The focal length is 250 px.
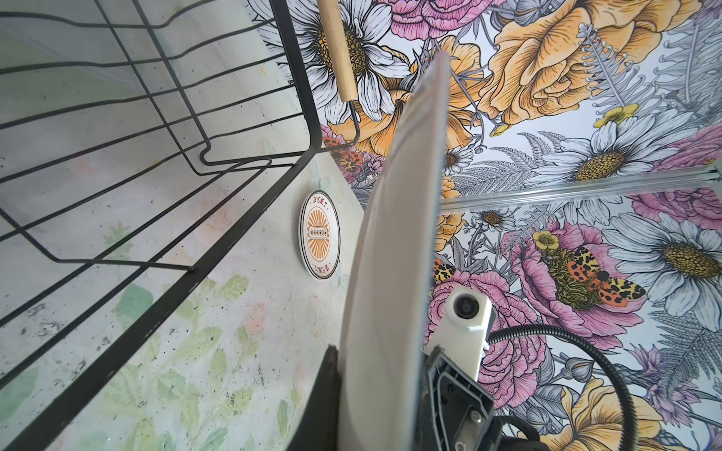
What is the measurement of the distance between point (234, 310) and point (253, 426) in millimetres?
154

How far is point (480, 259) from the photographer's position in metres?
0.790

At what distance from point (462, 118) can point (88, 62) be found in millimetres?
613

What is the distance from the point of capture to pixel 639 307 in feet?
2.028

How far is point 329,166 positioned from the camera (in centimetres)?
67.8

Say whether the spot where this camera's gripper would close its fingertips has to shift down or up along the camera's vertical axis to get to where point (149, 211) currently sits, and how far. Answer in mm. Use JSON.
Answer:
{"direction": "up", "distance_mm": 56}

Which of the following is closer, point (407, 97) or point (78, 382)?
point (78, 382)

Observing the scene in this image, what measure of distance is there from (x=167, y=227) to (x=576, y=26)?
2.168ft

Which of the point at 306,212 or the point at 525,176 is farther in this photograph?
the point at 525,176

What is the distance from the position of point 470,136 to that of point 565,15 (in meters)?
0.255

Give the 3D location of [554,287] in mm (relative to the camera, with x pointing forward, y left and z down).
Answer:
(695, -557, 180)

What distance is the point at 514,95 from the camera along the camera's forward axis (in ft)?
1.734

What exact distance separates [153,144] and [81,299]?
5.66 inches

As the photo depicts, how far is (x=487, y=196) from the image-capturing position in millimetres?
835

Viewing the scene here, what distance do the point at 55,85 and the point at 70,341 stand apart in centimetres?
18.4

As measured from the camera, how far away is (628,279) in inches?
25.46

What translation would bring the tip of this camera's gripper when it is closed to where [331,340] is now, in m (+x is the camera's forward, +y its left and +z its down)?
(0.498, 0.047, 0.218)

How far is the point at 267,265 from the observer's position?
15.96 inches

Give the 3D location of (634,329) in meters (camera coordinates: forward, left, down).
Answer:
(0.605, -0.677, 0.251)

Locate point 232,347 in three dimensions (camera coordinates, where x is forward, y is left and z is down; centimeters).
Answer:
(32.7, 15.4, 15.7)

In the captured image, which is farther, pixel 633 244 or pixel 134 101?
pixel 633 244

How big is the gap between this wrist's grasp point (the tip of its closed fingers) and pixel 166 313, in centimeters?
8.4

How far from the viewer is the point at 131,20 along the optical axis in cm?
24.9

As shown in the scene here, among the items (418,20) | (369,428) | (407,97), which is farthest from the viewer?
(407,97)

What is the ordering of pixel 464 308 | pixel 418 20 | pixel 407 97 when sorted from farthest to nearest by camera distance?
pixel 407 97 → pixel 418 20 → pixel 464 308

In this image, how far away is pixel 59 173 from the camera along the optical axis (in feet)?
0.632

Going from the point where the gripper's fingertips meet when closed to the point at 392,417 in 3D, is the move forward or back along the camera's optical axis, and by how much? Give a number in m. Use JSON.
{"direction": "back", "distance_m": 0.037}
